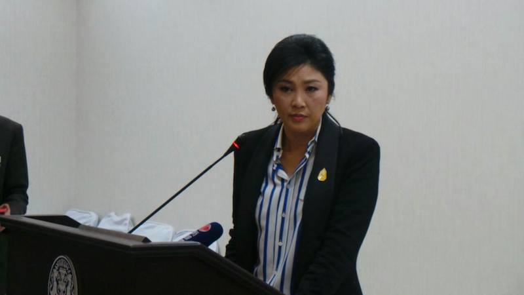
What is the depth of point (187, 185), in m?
4.944
